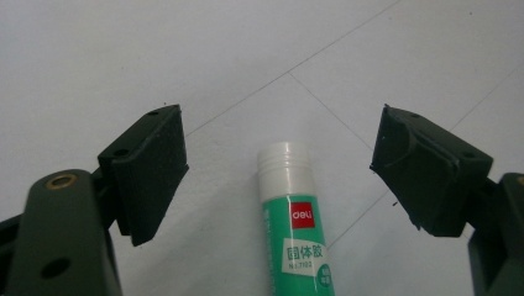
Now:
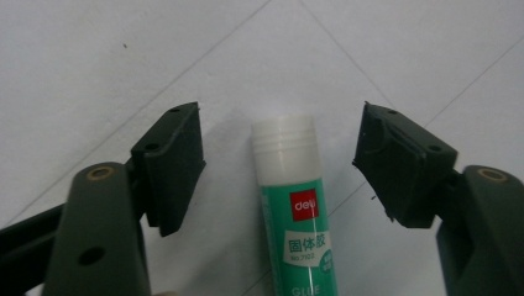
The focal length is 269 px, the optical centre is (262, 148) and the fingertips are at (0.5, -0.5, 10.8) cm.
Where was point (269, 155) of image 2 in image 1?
[269, 174]
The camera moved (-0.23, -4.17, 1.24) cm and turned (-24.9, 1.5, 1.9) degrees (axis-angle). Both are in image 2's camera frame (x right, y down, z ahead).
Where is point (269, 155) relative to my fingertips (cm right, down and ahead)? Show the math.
Same point in image 1: (269, 174)
Lens distortion: small
Without the rotation = (269, 174) rotated by (24.9, -1.5, -1.9) degrees = (261, 53)
Parallax in y = 53 - 155 = -102 px
Pixels from centre = 53 - 148 = -95 px
Depth = (focal length × move down - pixels from centre × move ahead) / parallax = (269 × (-4.17) - (-95) × 1.24) / (-102) = (-1121.73 - (-117.8)) / (-102) = -1003.93 / (-102) = 9.8 cm
Right of the camera = (x - centre x) × depth / focal length = (269 - 262) × 9.8 / 269 = 0.3 cm
Down from the camera = (y - centre y) × depth / focal length = (155 - 148) × 9.8 / 269 = 0.3 cm
From the fingertips = (right, down, depth) - fingertips = (0.3, 0.3, 9.8) - (0.5, -0.5, 10.8) = (-0.2, 0.8, -1.0) cm
Between the fingers? yes
